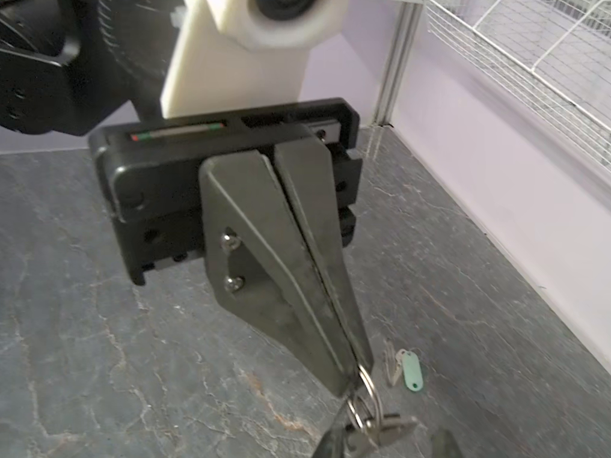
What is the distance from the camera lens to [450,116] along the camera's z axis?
2.514ft

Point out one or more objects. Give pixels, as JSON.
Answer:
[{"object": "keys", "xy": [384, 433]}]

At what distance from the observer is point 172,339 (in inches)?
19.34

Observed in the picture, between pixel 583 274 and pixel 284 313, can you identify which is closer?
pixel 284 313

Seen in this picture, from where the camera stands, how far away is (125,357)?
0.47m

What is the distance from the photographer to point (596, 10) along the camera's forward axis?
1.519ft

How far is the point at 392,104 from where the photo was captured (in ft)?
3.00

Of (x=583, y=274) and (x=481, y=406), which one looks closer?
(x=481, y=406)

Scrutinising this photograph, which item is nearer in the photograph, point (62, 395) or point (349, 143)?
point (349, 143)

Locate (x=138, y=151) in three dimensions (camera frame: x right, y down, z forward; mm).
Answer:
(-52, -23, 143)

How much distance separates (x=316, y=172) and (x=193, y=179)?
0.04 meters

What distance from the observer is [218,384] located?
0.46 meters

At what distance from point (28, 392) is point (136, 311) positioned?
113 millimetres

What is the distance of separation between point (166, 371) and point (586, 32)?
65.8cm

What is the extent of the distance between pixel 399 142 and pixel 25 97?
0.76 metres

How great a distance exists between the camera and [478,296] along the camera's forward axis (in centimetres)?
58.6

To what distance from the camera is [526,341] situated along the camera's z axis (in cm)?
53.8

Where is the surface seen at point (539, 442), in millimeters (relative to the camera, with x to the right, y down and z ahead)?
(279, 238, 438)
